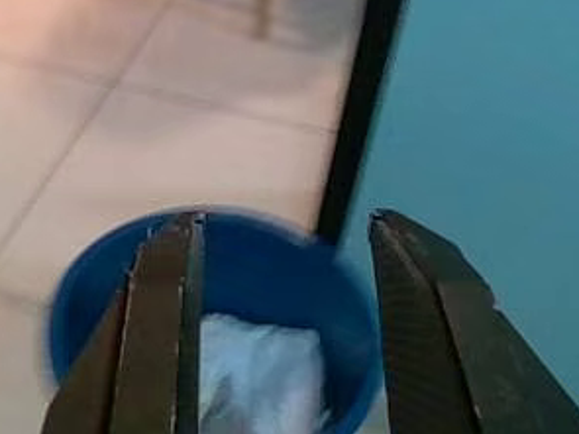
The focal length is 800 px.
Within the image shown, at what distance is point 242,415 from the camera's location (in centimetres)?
80.5

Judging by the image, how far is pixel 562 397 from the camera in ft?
0.27

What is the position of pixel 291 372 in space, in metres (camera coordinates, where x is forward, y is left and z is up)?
(0.811, 0.000, -0.151)

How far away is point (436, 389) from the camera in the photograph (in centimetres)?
8.6

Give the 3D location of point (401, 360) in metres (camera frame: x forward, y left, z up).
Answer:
(0.098, -0.013, -0.017)

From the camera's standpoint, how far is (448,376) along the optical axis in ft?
0.27

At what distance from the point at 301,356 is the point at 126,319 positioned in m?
0.74

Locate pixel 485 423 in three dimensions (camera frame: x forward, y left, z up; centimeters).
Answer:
(7.6, -1.7, -1.8)

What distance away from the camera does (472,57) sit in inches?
23.87

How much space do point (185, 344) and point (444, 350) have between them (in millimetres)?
26

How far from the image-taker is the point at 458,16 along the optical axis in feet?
1.92

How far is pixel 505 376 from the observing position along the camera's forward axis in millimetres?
81

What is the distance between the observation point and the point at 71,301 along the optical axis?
0.71 meters

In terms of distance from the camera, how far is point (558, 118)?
62.9 cm
